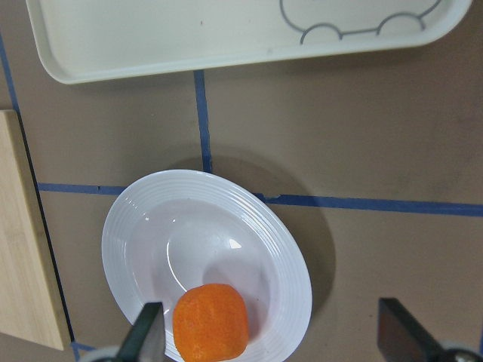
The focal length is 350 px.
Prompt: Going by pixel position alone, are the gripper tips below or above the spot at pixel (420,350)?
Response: above

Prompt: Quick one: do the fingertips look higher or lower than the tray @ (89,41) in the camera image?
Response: lower

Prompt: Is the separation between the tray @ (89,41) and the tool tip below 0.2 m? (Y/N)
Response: N

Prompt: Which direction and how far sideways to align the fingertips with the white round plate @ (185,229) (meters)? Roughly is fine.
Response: left 0.07 m

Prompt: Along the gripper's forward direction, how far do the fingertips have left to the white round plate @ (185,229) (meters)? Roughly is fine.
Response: 0.19 m

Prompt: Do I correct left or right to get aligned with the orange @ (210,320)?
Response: left

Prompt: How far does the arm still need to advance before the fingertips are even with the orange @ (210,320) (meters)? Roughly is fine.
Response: 0.14 m

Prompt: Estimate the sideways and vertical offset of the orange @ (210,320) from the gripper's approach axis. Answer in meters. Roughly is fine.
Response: left 0.04 m / down 0.08 m

